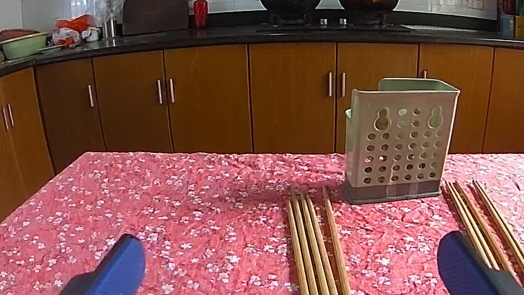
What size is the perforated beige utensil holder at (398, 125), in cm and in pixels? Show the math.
Physical size ≈ 15.7 cm
Edge pixels: (400, 199), (403, 78)
Apparent size = √((403 − 400)² + (199 − 78)²) = 121 px
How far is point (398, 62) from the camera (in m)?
1.52
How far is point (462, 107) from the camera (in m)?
1.60
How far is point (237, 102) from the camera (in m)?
1.56
